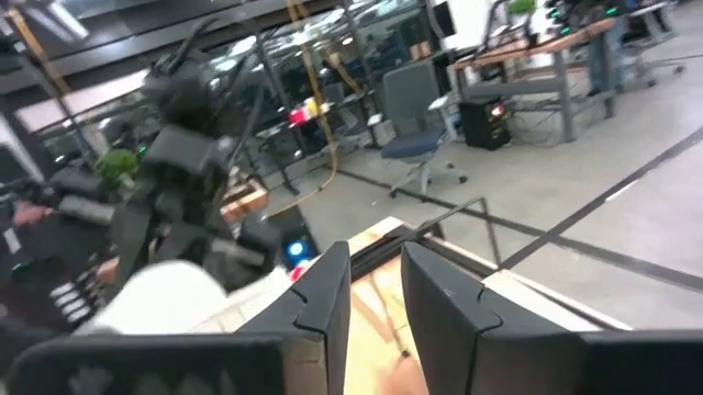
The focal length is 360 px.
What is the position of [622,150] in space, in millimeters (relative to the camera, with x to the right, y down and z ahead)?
(2029, -319, 2633)

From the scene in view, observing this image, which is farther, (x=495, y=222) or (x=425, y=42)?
(x=425, y=42)

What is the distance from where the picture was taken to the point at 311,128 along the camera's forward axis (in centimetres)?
481.1

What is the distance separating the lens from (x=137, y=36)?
418.2 centimetres

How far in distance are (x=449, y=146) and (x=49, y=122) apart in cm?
436.0

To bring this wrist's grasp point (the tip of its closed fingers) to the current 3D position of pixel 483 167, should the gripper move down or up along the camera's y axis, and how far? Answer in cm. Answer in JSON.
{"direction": "up", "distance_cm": 25.4}

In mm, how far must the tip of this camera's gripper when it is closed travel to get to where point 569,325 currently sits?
447

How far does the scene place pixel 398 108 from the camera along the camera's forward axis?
10.490 ft

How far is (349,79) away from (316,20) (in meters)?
0.864

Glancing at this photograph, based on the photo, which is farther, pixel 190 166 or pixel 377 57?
pixel 377 57

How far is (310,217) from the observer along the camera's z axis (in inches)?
138.56

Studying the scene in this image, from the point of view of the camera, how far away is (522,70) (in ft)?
11.836

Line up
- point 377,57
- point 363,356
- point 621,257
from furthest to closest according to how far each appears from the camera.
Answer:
point 377,57, point 621,257, point 363,356

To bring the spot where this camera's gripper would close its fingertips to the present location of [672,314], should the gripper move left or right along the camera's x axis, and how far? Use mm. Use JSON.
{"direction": "right", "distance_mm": 1226}

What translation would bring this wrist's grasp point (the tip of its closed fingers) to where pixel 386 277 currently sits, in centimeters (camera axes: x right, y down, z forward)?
(6.6, 15.4, 63.5)

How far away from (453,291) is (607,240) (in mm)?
2202

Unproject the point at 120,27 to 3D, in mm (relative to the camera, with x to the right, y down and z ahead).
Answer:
(-2650, -1919, 4098)

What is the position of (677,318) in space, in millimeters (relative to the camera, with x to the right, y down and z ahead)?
(1232, 470, 1332)

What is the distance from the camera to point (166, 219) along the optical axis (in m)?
0.283

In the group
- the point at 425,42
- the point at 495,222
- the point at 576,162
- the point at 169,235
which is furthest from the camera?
the point at 425,42

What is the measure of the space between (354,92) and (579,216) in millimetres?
3374

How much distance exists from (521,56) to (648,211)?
5.671 feet

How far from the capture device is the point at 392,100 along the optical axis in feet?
10.555

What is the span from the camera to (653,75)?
367.2 cm

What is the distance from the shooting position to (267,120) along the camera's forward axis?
4668 millimetres

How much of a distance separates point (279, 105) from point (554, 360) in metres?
4.890

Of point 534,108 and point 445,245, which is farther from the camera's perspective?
point 534,108
